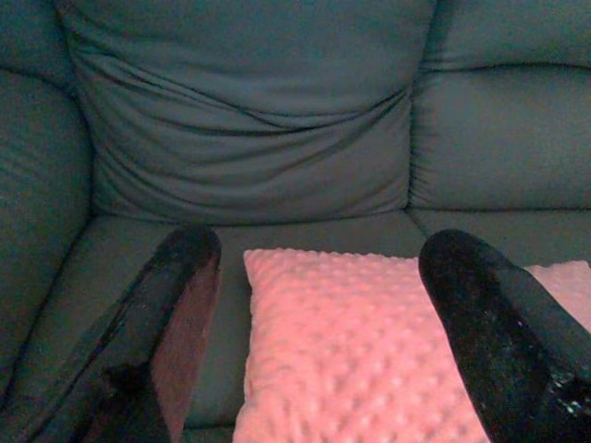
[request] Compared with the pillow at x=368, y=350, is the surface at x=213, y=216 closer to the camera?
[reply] No.
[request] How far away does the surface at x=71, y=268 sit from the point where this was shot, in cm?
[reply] Around 44.8 centimeters.
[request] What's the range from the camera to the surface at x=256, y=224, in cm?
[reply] Around 55.6 centimeters.
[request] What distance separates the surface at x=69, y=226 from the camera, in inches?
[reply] That's 18.0 inches.
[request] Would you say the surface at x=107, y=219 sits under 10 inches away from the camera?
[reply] No.
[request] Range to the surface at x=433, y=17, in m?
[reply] 0.557 meters from the camera.
